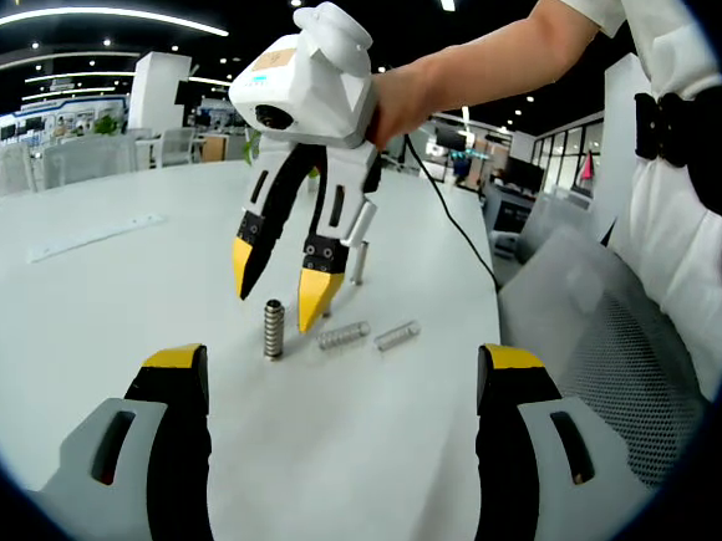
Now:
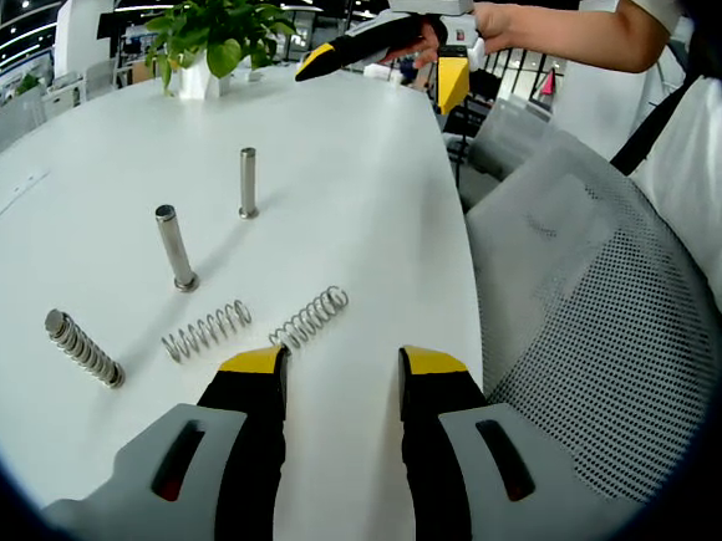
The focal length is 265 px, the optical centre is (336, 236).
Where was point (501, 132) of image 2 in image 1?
[544, 224]
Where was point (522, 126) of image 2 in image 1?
[563, 216]
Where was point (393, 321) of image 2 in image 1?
[446, 345]
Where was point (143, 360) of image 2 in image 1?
[297, 349]
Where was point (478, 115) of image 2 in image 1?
[525, 209]
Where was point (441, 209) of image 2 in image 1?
[479, 289]
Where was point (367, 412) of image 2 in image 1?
[431, 385]
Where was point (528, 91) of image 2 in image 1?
[571, 178]
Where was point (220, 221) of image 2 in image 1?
hidden
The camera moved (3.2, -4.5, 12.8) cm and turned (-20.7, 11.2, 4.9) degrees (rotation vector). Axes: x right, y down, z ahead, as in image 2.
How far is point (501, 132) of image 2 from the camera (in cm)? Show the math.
Same point in image 1: (544, 224)
Lens distortion: too large to triangulate
Depth ≈ 127.4 cm
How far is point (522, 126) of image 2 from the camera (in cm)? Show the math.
Same point in image 1: (563, 216)
Lens distortion: too large to triangulate
Depth ≈ 119.9 cm
